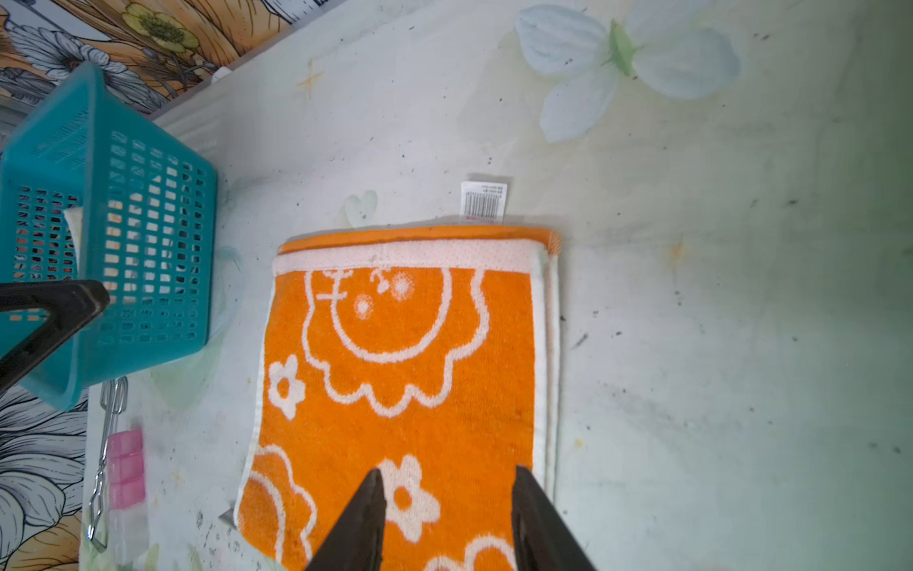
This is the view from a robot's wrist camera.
Prompt: As a diptych made by cutting this image in two, which panel omits the part of the blue basket at 87,153, right or left?
Response: right

Prompt: The blue basket at 87,153 lands on which side, right or left, if the image is flipped top-to-bottom?
Response: left

